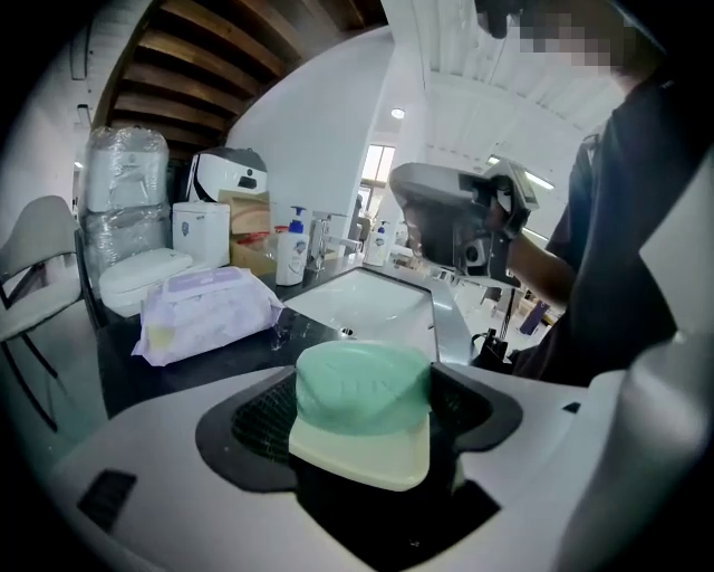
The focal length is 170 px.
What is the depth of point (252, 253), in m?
0.778
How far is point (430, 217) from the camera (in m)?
0.173
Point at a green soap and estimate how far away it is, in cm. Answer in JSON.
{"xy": [353, 388], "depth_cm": 7.5}
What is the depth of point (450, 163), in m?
2.465
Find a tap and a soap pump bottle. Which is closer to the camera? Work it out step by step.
Tap: pixel (320, 239), depth ~ 45.6 cm
Soap pump bottle: pixel (293, 241), depth ~ 32.7 cm
Comparison: 32.7 < 45.6
Closer to the camera: soap pump bottle
